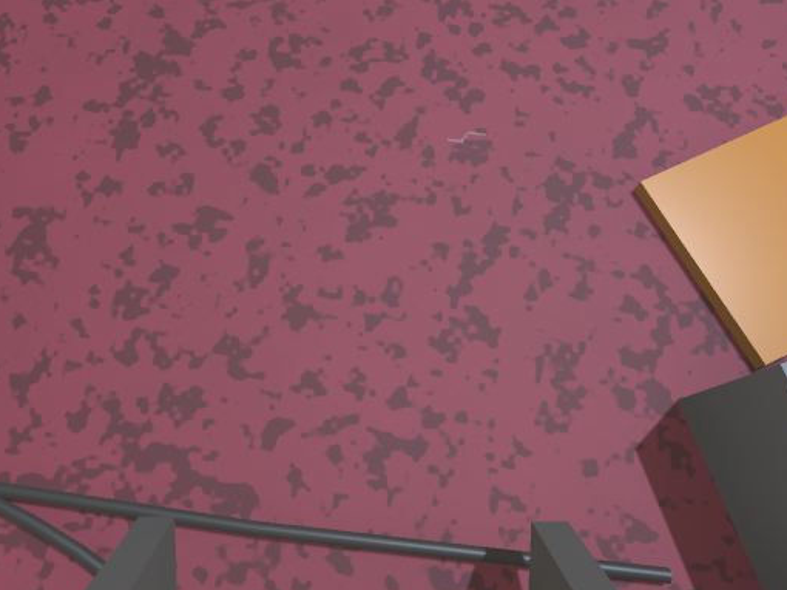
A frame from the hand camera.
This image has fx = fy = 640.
1. Fingertips to the tile near (x=756, y=230): how far?
[a] 12.0 centimeters [b] 7.9 centimeters
[a]
2. Fingertips to the point at (x=37, y=479): how far?
[a] 14.0 centimeters [b] 7.3 centimeters
[b]
3. Fingertips to the point at (x=543, y=147): how far?
[a] 6.4 centimeters [b] 18.9 centimeters [c] 11.0 centimeters
[c]
